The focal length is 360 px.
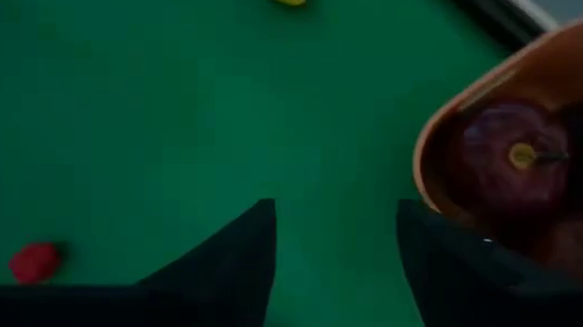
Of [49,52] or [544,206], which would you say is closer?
[544,206]

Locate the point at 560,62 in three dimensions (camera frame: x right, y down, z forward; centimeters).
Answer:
(15.9, -6.0, 20.3)

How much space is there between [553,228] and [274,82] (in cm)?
20.6

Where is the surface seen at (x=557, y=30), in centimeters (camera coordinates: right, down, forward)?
(13.6, -6.8, 17.5)

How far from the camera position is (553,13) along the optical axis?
258 mm

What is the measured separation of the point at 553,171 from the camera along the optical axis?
172 millimetres

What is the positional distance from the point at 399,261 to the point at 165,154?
197 millimetres

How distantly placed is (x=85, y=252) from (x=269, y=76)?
8.00 inches

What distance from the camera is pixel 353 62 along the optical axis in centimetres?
27.6

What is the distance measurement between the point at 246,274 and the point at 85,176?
0.921 feet

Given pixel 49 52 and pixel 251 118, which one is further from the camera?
pixel 49 52

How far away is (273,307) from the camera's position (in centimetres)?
26.4

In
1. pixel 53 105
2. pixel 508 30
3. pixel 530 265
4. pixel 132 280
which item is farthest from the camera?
pixel 53 105

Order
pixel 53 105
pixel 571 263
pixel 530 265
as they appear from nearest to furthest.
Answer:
pixel 530 265 < pixel 571 263 < pixel 53 105

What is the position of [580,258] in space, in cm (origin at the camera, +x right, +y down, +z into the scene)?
(13.5, 4.5, 16.3)

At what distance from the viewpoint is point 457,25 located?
0.27 metres

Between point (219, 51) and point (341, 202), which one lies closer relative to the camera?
point (341, 202)

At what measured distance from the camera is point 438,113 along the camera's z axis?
0.19 meters

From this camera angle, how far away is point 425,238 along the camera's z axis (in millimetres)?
84

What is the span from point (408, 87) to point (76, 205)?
0.922 ft

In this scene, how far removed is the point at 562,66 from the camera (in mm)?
205

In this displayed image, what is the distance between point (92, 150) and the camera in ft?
1.00

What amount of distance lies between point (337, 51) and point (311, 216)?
0.426 ft
